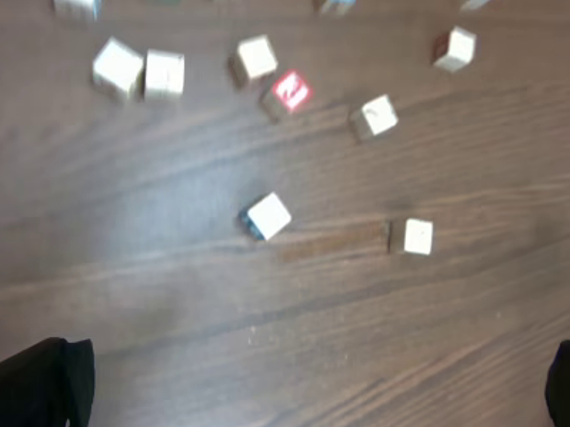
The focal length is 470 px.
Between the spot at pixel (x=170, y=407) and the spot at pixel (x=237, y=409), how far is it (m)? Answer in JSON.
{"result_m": 0.058}
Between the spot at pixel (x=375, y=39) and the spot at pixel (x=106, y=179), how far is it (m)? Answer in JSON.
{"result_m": 0.316}
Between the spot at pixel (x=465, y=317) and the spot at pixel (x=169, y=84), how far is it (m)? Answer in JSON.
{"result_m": 0.388}
